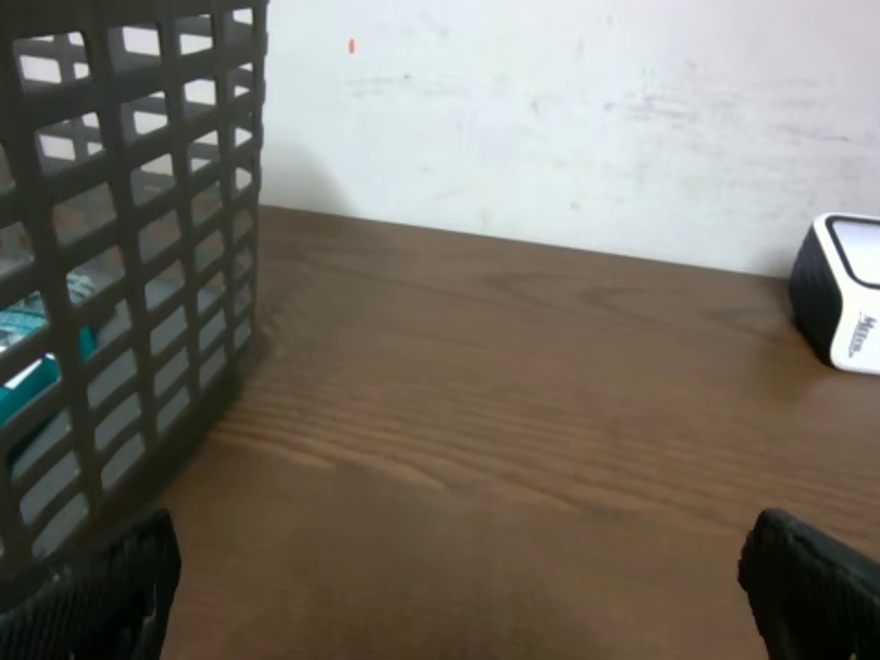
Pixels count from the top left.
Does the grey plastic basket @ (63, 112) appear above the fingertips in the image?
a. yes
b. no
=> a
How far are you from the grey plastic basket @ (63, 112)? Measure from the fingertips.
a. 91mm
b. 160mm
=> b
